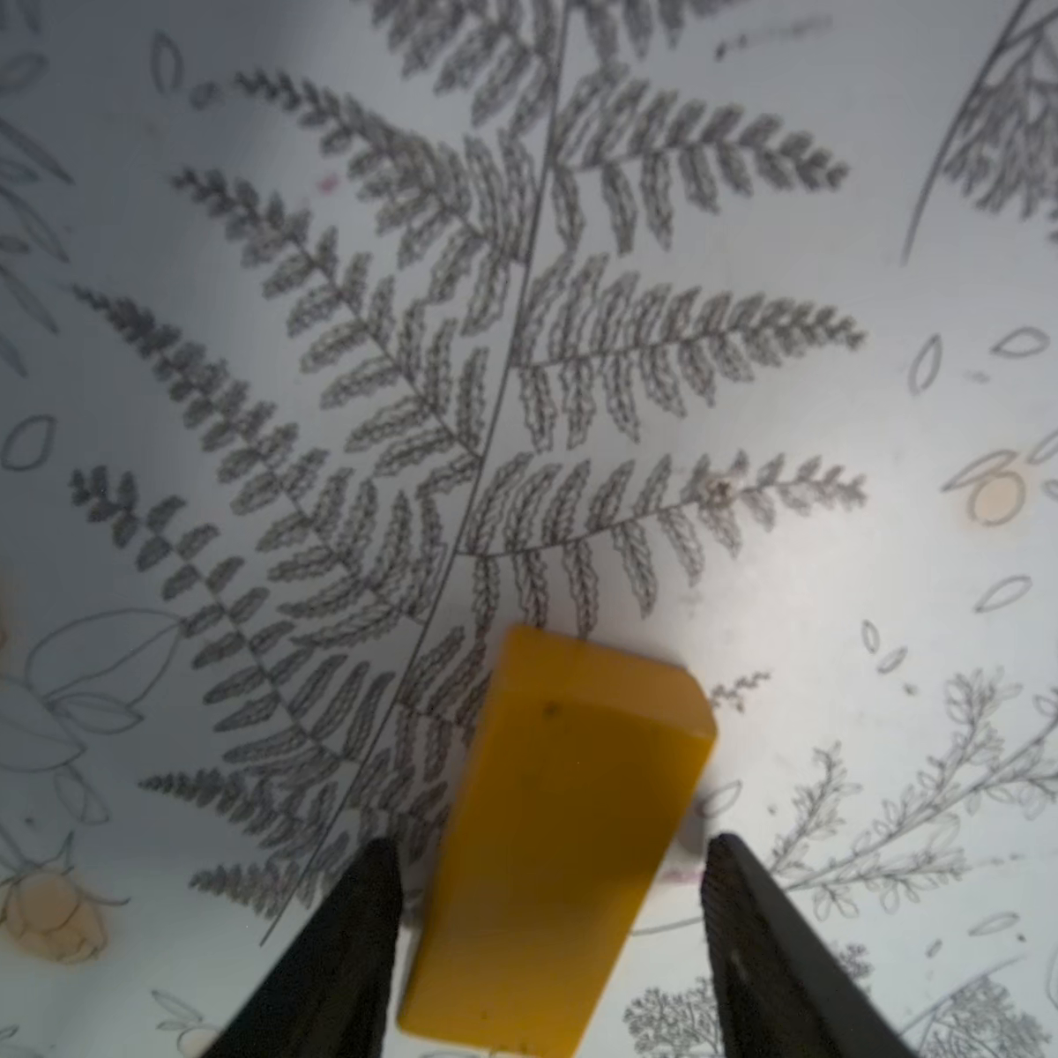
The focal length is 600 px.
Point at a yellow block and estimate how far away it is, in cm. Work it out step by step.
Position in the image: (598, 733)
Edges: (448, 820), (650, 883)
Size in the image = √((650 - 448)² + (883 - 820)²) = 212 px
Physical size ≈ 3.0 cm
Depth = focal length · physical size / size in the image = 600 · 3.0 / 212 = 8.5 cm
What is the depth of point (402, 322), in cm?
7.4
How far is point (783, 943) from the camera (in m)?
0.07
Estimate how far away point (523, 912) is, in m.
0.09
